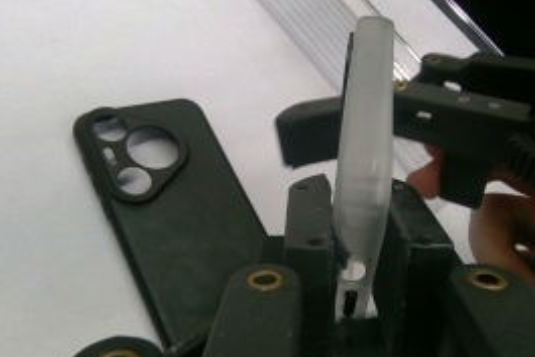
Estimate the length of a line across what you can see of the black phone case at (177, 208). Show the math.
Real size ≈ 7.5 cm
Edges: (117, 235), (239, 182)
Apparent size = √((239 - 117)² + (235 - 182)²) = 133 px
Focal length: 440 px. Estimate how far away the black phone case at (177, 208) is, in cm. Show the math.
Distance from the camera = focal length × real size / apparent size = 440 × 7.5 / 133 = 24.8 cm
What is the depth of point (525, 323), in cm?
5.9
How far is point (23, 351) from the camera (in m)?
0.188
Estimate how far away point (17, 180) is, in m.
0.221
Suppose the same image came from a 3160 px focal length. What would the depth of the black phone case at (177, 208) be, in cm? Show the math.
Distance from the camera = focal length × real size / apparent size = 3160 × 7.5 / 133 = 178.2 cm
